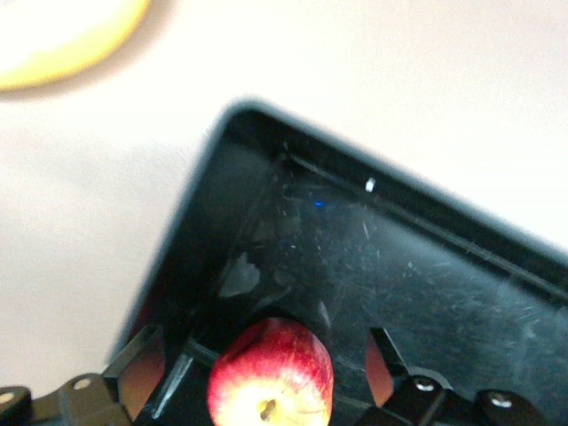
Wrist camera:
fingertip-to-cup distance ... cup not visible
